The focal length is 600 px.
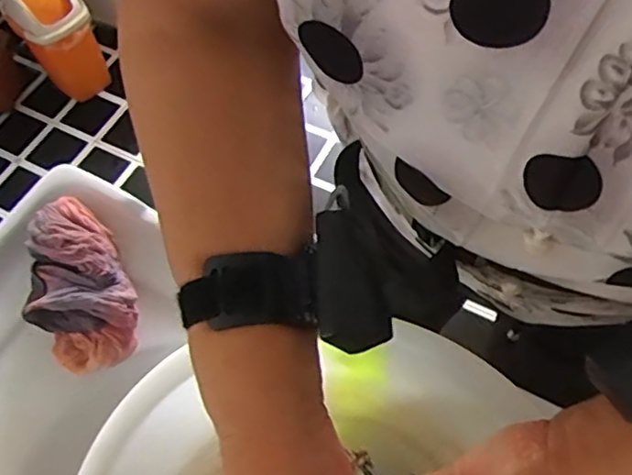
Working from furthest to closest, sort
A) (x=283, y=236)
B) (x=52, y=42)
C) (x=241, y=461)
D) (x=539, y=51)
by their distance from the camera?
(x=52, y=42)
(x=283, y=236)
(x=241, y=461)
(x=539, y=51)

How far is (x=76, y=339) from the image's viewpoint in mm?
509

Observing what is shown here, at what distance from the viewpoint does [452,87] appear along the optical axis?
24.2 cm

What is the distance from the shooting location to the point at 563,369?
0.673 m

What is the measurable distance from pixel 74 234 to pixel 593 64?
0.438m

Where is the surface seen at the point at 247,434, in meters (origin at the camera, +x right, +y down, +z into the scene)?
(-0.031, 0.090, 0.275)

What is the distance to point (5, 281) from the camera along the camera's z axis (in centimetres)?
53.0

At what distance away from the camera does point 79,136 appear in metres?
1.590

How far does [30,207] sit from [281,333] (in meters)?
0.368

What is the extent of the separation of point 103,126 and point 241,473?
1.495 meters

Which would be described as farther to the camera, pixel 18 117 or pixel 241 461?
pixel 18 117

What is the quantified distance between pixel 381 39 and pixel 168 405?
0.309 meters

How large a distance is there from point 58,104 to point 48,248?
1262 millimetres

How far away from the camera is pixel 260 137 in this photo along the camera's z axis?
1.039 feet

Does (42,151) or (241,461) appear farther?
(42,151)

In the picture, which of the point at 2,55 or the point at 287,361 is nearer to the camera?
the point at 287,361

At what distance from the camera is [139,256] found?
1.857 ft

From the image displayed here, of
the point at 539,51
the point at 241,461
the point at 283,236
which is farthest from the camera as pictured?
the point at 283,236

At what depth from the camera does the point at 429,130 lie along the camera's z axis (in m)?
0.270

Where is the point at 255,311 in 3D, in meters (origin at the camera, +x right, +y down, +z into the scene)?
(-0.029, 0.035, 0.287)

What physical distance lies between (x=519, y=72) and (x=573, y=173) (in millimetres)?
49

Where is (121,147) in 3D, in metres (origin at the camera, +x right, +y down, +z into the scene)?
(-0.508, -0.235, 1.571)

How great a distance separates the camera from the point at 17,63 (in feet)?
5.251
